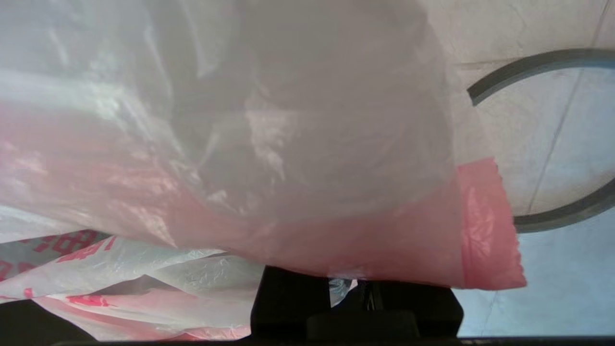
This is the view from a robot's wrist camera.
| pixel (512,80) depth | 32 cm |
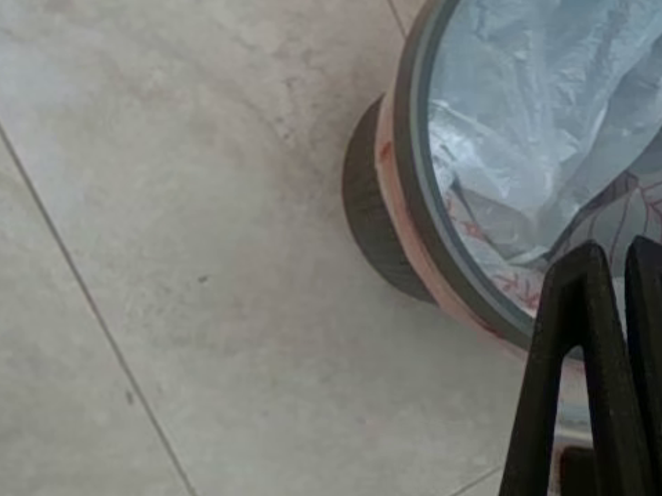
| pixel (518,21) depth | 49 cm |
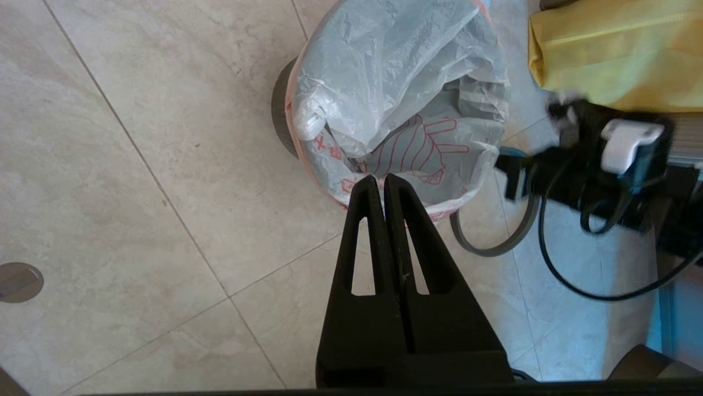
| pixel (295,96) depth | 32 cm |
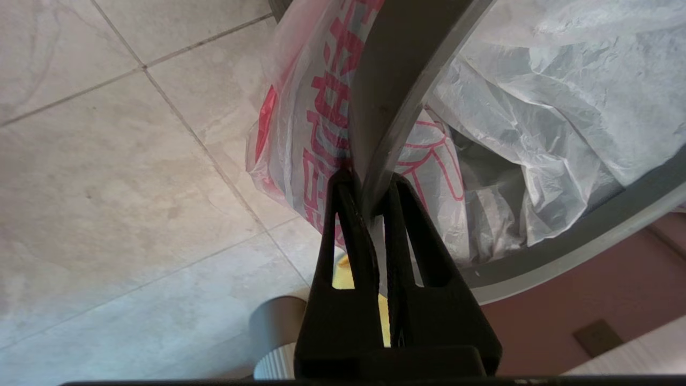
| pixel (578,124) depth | 18 cm |
